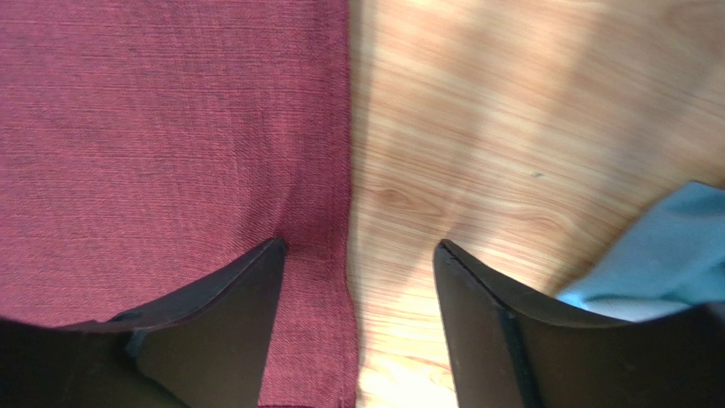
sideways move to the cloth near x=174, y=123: 2.6in left
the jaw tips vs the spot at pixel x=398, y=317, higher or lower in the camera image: higher
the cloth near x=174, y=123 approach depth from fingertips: 1.0in
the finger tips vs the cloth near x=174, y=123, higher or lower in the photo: lower
